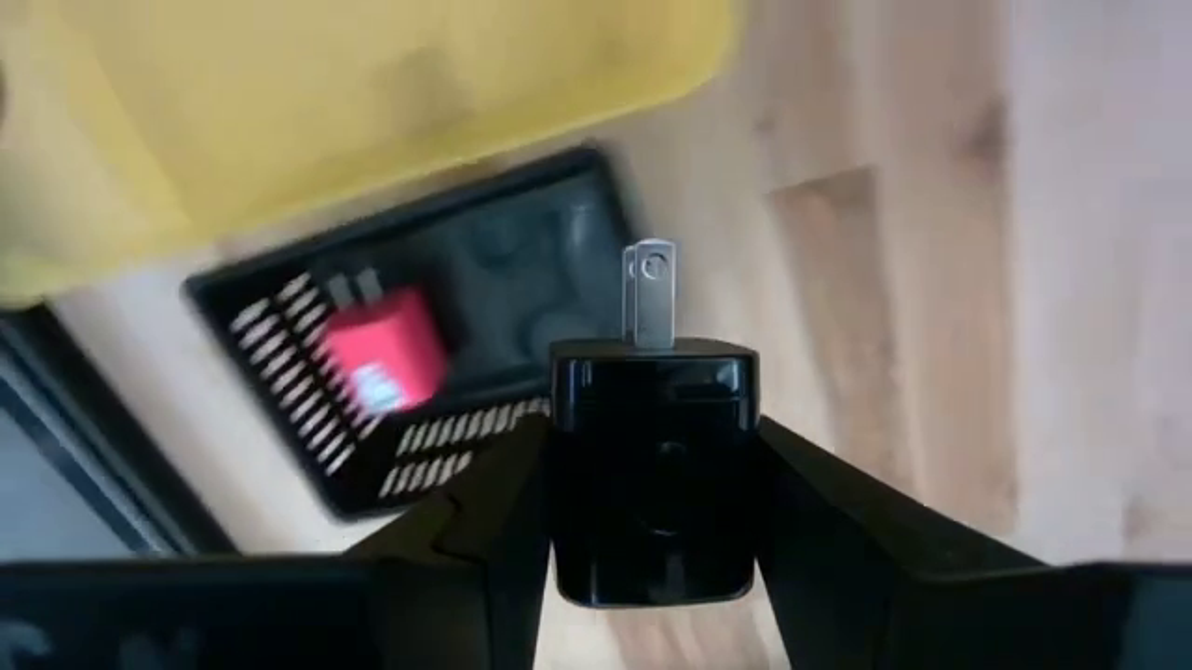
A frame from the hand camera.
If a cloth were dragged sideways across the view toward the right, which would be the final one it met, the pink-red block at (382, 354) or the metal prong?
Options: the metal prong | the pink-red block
the metal prong
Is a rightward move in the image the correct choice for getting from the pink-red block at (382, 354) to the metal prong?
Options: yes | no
yes
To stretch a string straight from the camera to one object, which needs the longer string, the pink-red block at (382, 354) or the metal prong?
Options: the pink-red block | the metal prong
the pink-red block
